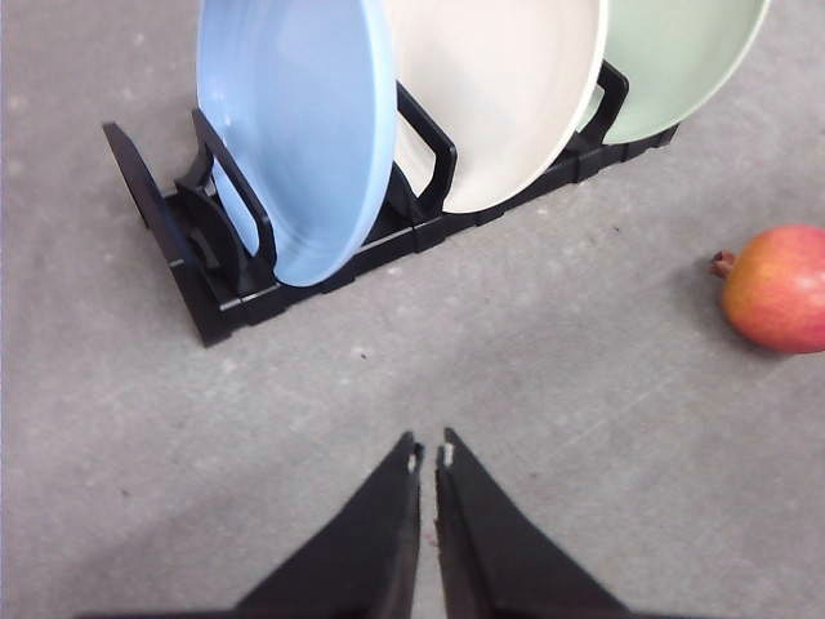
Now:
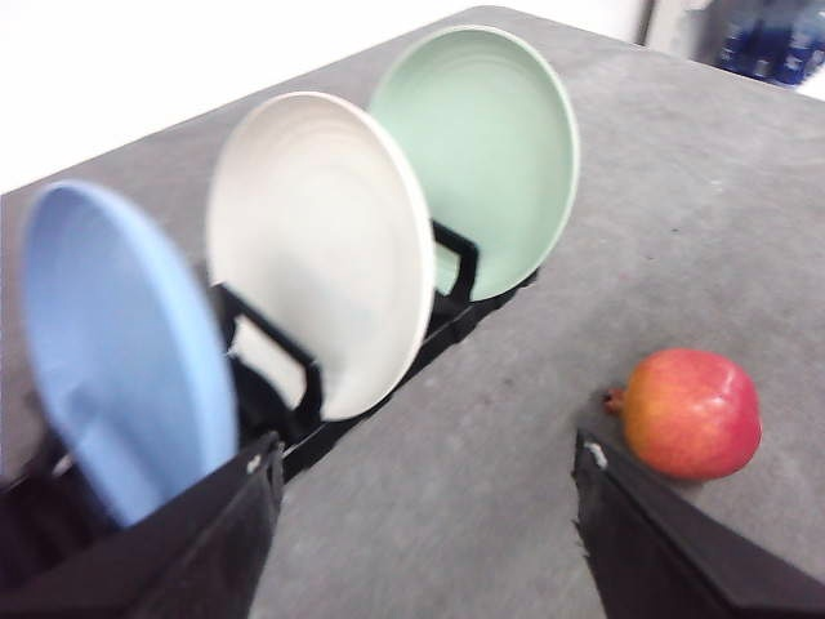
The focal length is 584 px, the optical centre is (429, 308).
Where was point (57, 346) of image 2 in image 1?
[223, 79]
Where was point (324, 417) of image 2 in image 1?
[443, 208]
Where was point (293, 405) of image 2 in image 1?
[418, 191]
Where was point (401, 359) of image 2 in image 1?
[532, 167]
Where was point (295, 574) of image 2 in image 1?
[395, 330]
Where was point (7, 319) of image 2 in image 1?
[162, 60]
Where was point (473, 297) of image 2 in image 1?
[606, 139]
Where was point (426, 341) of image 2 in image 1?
[548, 169]
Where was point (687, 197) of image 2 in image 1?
out of view
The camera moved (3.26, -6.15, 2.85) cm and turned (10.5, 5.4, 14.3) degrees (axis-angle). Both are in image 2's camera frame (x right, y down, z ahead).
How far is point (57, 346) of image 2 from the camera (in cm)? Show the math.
In image 1: (223, 79)
Lens distortion: small
With the camera's turn undone = (223, 79) rotated by (-10.5, -5.4, -14.3) degrees = (133, 251)
Parallax in y = 251 - 346 = -95 px
Pixels from centre = 251 - 308 = -57 px
Depth = (focal length * move down - pixels from centre * move ahead) / parallax = (584 * (-6.15) - (-57) * 2.85) / (-95) = (-3591.6 - (-162.45)) / (-95) = -3429.15 / (-95) = 36.1 cm
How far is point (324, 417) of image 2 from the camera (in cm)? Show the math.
In image 1: (443, 208)
Lens distortion: small
With the camera's turn undone = (443, 208) rotated by (-10.5, -5.4, -14.3) degrees = (377, 321)
Parallax in y = 321 - 417 = -96 px
Pixels from centre = 321 - 308 = 13 px
Depth = (focal length * move down - pixels from centre * move ahead) / parallax = (584 * (-6.15) - 13 * 2.85) / (-96) = (-3591.6 - 37.05) / (-96) = -3628.65 / (-96) = 37.8 cm
